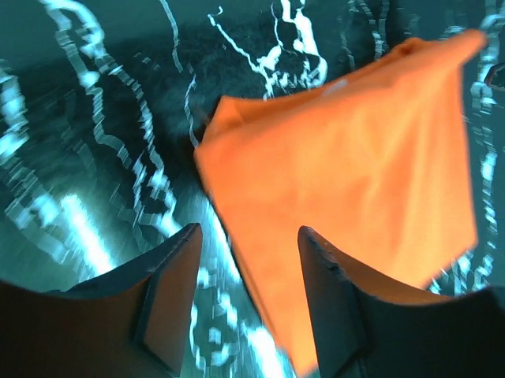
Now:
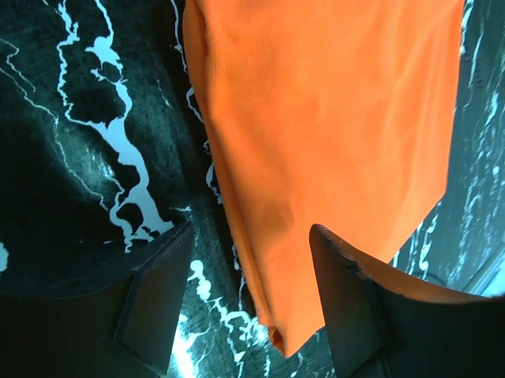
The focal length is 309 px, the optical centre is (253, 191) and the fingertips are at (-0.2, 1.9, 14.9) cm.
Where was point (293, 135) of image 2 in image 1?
[278, 217]
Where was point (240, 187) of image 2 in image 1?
[242, 252]
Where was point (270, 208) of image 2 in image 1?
[268, 262]
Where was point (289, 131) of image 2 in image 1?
[275, 214]
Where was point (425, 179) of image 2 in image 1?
[434, 233]
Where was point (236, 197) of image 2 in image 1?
[241, 258]
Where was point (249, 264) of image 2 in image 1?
[257, 299]
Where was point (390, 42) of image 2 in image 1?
[362, 137]
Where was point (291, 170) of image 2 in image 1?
[280, 240]
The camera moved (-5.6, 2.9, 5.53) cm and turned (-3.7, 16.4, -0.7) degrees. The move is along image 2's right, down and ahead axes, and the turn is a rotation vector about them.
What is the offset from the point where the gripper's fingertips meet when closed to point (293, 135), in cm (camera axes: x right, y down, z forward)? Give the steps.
Match in image 1: (278, 217)
Lens distortion: small
Corrected for the turn = (278, 217) rotated by (3.7, -16.4, 0.7) degrees = (188, 197)
Disparity in x = 188 - 293 = -105 px
Pixels from centre = 188 - 253 = -65 px
Depth = (focal length × move right - pixels from centre × move ahead) / disparity = (309 × (-5.6) - (-65) × 5.53) / (-105) = (-1730.4 - (-359.45)) / (-105) = -1370.95 / (-105) = 13.1 cm
Right of the camera = (x - centre x) × depth / focal length = (293 - 253) × 13.1 / 309 = 1.7 cm
Down from the camera = (y - centre y) × depth / focal length = (135 - 191) × 13.1 / 309 = -2.4 cm
Offset = (right, down, depth) - fingertips = (1.7, -2.4, 13.1) - (-0.2, 1.9, 14.9) = (1.9, -4.3, -1.8) cm
Would closing now pinch that exact spot? no
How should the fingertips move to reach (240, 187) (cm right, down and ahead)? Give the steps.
Match in image 1: (242, 252)
Lens distortion: small
Corrected for the turn = (242, 252) rotated by (3.7, -16.4, 0.7) degrees = (150, 233)
Disparity in x = 150 - 240 = -90 px
Pixels from centre = 150 - 253 = -103 px
Depth = (focal length × move right - pixels from centre × move ahead) / disparity = (309 × (-5.6) - (-103) × 5.53) / (-90) = (-1730.4 - (-569.59)) / (-90) = -1160.81 / (-90) = 12.9 cm
Right of the camera = (x - centre x) × depth / focal length = (240 - 253) × 12.9 / 309 = -0.5 cm
Down from the camera = (y - centre y) × depth / focal length = (187 - 191) × 12.9 / 309 = -0.2 cm
Offset = (right, down, depth) - fingertips = (-0.5, -0.2, 12.9) - (-0.2, 1.9, 14.9) = (-0.3, -2.1, -2.0) cm
Would closing now pinch that exact spot? no
